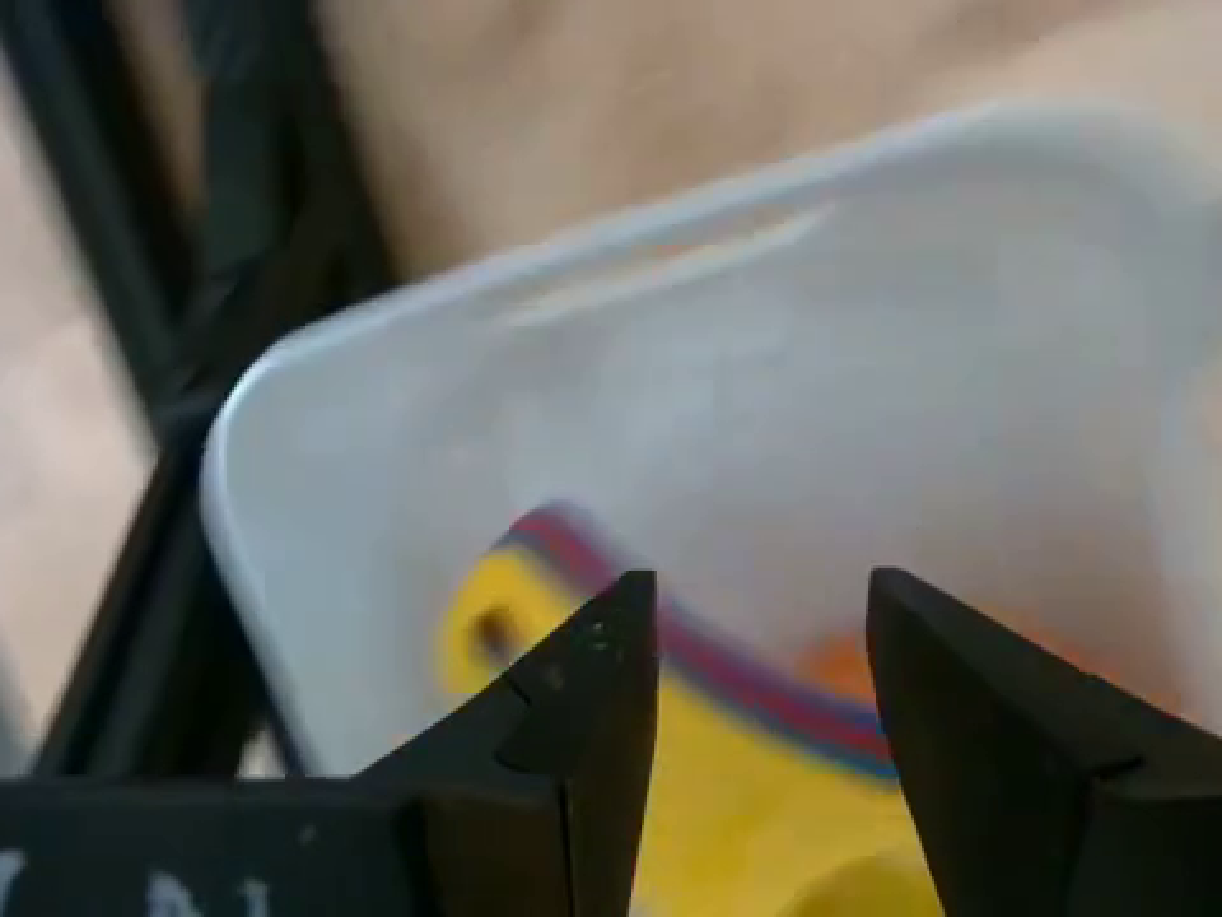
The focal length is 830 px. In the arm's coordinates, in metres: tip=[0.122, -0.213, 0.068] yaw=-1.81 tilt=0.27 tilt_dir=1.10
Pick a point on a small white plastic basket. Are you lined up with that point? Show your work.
Small white plastic basket: at (838, 370)
Spot straight below the gripper: (820, 456)
Gap right in the picture ~ 0.004 m
Gap up in the picture ~ 0.019 m
Picture right, in the arm's axes = (cos(yaw), sin(yaw)) = (cos(-1.81), sin(-1.81)) = (-0.237, -0.972)
Picture up, in the arm's axes = (-sin(yaw), cos(yaw)) = (0.972, -0.237)
Move = gap right * picture right + gap up * picture up = 0.004 * (-0.237, -0.972) + 0.019 * (0.972, -0.237) = (0.018, -0.008) m
New position = tip + move = (0.122, -0.213) + (0.018, -0.008) = (0.140, -0.221) m
Length of the move = sqrt(0.018**2 + (-0.008)**2) = 0.01970 m
Lined up (within 0.02 m)? 0.01970 < 0.02, so yes
